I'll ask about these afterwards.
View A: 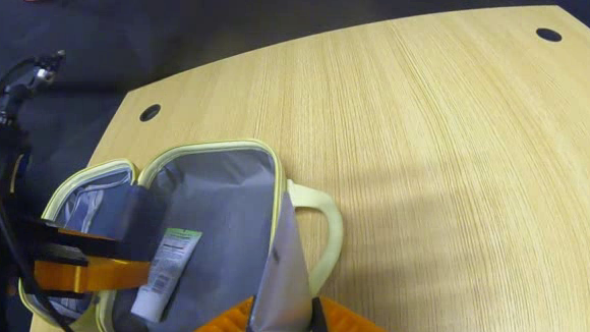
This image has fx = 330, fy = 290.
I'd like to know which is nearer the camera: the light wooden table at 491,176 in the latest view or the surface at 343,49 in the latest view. The closer one is the light wooden table at 491,176 in the latest view.
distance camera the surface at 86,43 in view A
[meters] It's roughly 0.592 metres from the lens.
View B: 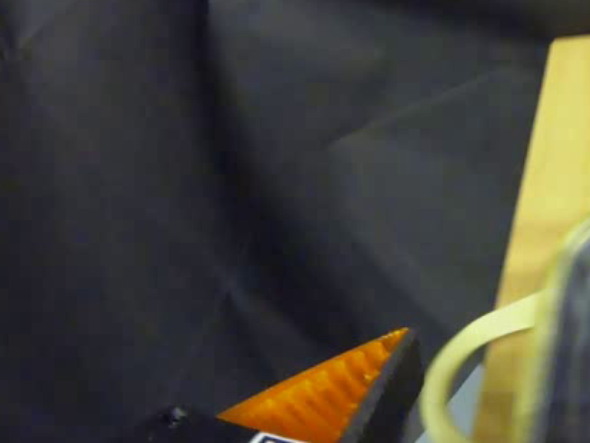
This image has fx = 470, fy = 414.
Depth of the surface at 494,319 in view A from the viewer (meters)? Its depth is about 0.242 metres.
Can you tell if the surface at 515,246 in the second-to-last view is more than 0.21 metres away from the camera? yes
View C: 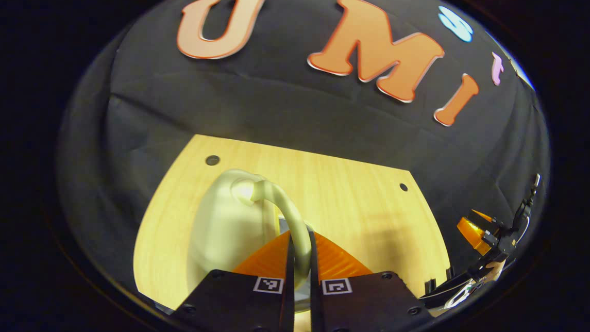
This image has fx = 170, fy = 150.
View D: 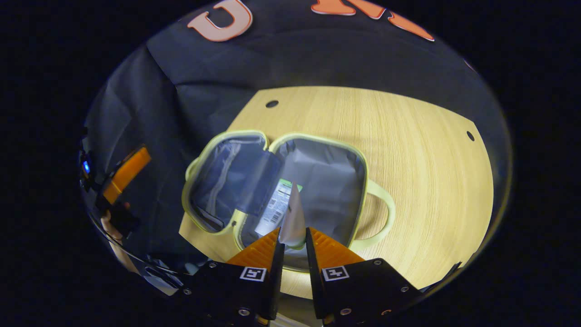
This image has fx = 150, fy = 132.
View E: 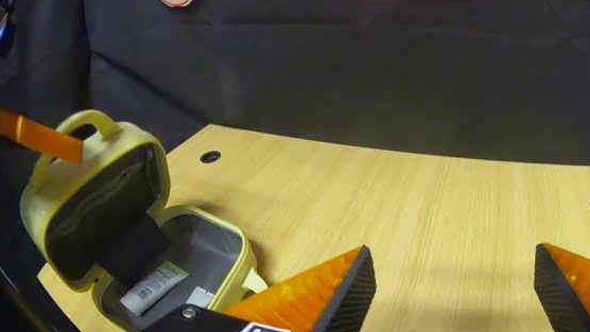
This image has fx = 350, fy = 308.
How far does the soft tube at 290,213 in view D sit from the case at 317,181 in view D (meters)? Looks like 0.211 metres.
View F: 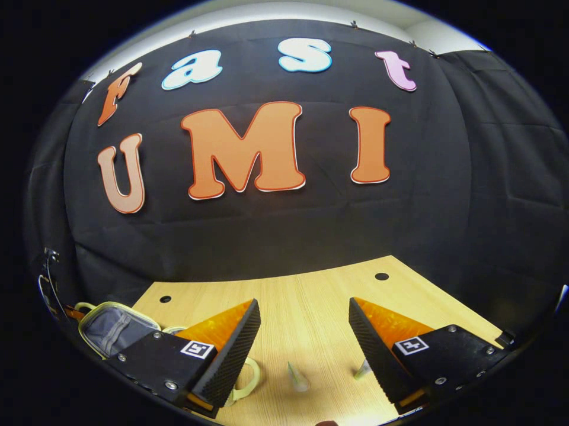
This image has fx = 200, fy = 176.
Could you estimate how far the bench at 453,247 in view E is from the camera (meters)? 0.450 metres, roughly.
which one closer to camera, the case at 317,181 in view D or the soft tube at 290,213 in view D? The soft tube is closer.
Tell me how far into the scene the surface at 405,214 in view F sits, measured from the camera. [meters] About 0.656 metres.
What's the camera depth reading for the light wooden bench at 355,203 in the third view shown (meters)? Depth: 0.601 metres.
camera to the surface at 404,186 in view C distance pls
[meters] The camera is 0.704 metres from the surface at 404,186 in view C.
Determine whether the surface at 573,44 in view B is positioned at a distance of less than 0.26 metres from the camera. no
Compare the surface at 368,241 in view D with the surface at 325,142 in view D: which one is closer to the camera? Looks like the surface at 368,241 in view D.
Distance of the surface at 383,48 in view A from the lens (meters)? Approximately 0.565 metres.
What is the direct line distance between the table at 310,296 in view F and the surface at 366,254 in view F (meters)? It's about 0.312 metres.
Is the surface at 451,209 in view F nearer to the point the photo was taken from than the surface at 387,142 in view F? no
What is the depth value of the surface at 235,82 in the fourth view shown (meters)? Roughly 0.566 metres from the viewpoint.
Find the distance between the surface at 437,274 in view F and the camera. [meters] About 0.681 metres from the camera.
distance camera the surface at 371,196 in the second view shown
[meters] Depth: 0.635 metres.
